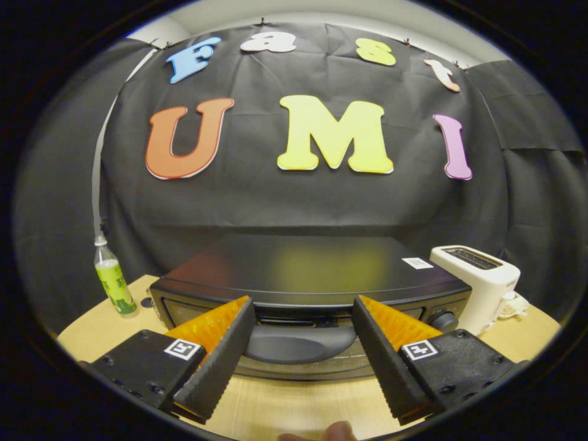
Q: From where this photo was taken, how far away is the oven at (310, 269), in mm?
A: 204 mm
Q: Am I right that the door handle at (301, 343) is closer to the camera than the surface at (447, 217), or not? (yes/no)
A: yes
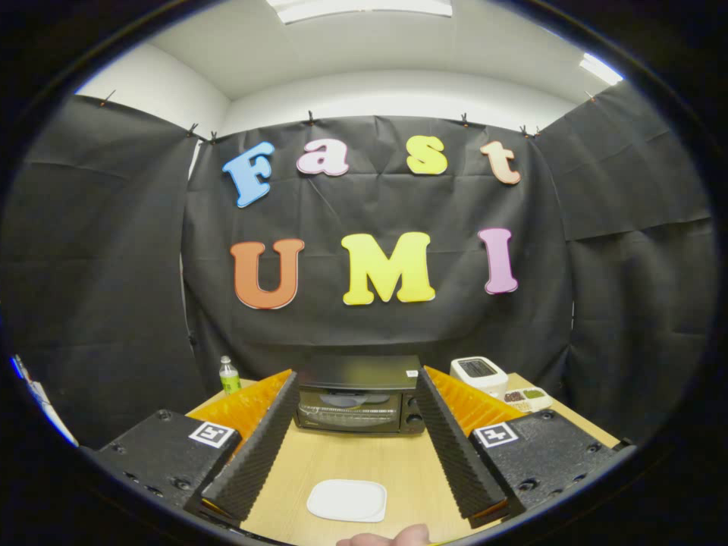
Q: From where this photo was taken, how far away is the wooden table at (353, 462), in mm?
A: 391 mm
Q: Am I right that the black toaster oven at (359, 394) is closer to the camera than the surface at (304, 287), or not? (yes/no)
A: yes
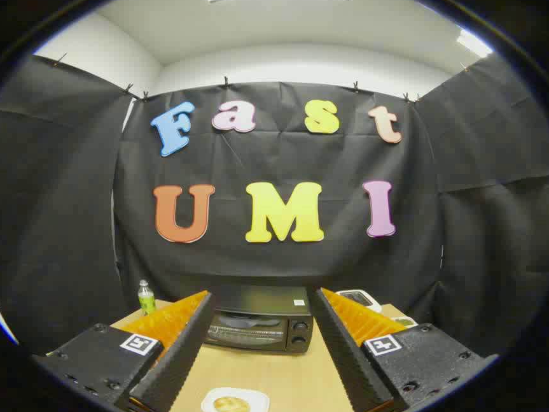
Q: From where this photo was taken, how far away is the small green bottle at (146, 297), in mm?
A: 559 mm
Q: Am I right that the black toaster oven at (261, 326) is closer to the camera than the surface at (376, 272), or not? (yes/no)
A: yes
